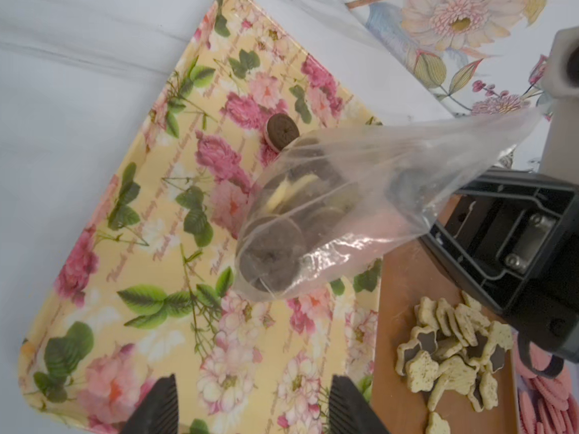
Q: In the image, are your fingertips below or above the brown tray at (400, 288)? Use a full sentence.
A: The fingertips appear below the brown tray at (400, 288) in the image.
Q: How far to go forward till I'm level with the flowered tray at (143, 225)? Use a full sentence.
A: Ignoring sideways offset, the flowered tray at (143, 225) is ahead of the fingertips along the approach axis by 106mm.
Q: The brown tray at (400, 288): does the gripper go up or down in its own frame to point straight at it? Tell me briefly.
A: Go down.
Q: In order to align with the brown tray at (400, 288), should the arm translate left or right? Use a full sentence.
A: Aligning the TCP with the brown tray at (400, 288) requires a shift to the right.
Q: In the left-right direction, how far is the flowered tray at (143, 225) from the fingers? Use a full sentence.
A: Centering the tool tip on the flowered tray at (143, 225) calls for a sideways translation of 64mm left.
